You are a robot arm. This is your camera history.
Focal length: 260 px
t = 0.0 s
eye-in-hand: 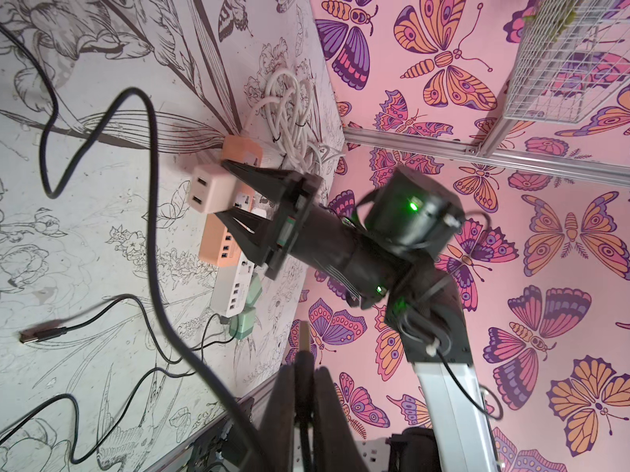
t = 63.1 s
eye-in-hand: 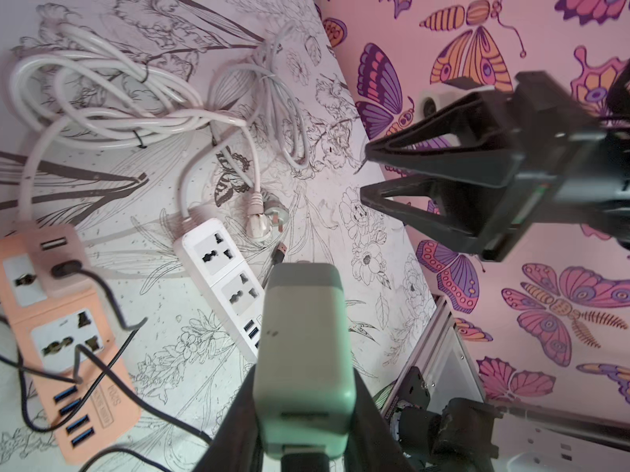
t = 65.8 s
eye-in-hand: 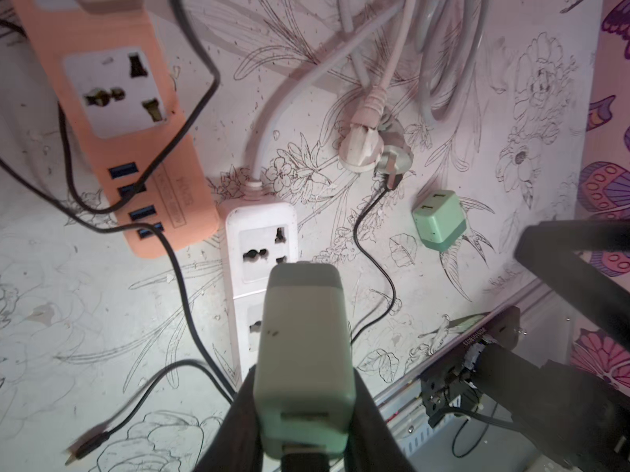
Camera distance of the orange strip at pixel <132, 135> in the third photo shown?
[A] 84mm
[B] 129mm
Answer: [B] 129mm
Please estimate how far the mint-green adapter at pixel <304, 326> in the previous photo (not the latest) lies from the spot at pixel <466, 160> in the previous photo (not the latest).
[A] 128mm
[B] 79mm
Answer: [A] 128mm
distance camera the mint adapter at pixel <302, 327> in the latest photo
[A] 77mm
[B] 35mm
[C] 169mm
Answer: [A] 77mm
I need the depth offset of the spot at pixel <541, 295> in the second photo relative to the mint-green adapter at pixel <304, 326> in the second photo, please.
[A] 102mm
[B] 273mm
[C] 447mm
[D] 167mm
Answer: [C] 447mm
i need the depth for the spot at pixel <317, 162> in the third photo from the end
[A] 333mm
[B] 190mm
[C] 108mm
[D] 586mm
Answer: [D] 586mm
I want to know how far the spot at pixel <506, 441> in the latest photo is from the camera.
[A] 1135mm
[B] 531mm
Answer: [B] 531mm
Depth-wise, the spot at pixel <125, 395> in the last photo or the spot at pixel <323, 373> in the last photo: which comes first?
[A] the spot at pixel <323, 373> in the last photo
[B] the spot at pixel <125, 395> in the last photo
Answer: [A] the spot at pixel <323, 373> in the last photo
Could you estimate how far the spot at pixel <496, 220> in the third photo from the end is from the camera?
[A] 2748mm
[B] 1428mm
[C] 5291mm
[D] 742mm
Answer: [D] 742mm
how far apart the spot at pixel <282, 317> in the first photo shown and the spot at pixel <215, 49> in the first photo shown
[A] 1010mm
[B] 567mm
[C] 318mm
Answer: [B] 567mm
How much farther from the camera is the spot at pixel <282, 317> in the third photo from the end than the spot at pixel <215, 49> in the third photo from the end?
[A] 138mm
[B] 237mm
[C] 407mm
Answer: [C] 407mm
